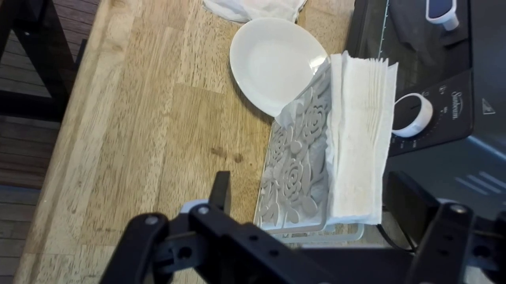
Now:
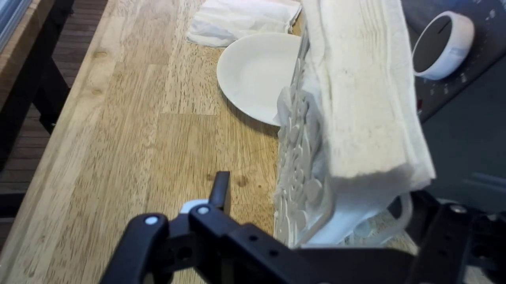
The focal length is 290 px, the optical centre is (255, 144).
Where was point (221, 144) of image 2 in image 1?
[225, 122]
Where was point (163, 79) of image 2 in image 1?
[179, 46]
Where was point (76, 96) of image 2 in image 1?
[97, 48]
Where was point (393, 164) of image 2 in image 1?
[363, 212]
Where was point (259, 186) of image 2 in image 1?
[250, 164]
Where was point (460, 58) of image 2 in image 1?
[417, 131]
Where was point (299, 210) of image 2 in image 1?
[292, 208]
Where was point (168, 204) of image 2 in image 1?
[180, 168]
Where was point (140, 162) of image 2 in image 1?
[158, 128]
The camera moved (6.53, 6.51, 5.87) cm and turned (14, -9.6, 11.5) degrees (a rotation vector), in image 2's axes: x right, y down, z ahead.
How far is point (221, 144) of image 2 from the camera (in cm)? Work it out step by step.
In image 1: (225, 122)
Lens distortion: small
Corrected for the turn = (225, 122) rotated by (-14, 9.6, -11.5) degrees = (277, 195)
Shift in x = 277 − 221 = 56 px
Pixels from centre = 277 − 255 = 22 px
Depth = (focal length × move right − pixels from centre × move ahead) ÷ shift = (290 × 6.53 − 22 × 5.87) ÷ 56 = (1893.7 − 129.14) ÷ 56 = 1764.56 ÷ 56 = 31.5 cm
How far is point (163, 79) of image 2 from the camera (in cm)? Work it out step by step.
In image 1: (179, 46)
Lens distortion: small
Corrected for the turn = (179, 46) rotated by (-14, 9.6, -11.5) degrees = (222, 133)
Shift in x = 222 − 163 = 59 px
Pixels from centre = 222 − 255 = -33 px
Depth = (focal length × move right − pixels from centre × move ahead) ÷ shift = (290 × 6.53 − (-33) × 5.87) ÷ 59 = (1893.7 − (-193.71)) ÷ 59 = 2087.41 ÷ 59 = 35.4 cm
